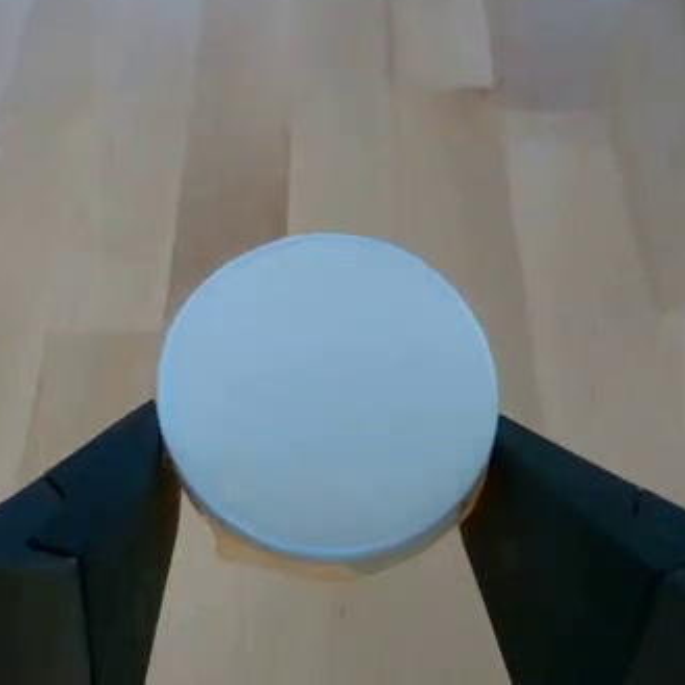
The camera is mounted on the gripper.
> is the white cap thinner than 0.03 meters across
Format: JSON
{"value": false}
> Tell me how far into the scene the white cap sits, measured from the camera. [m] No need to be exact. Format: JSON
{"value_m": 0.09}
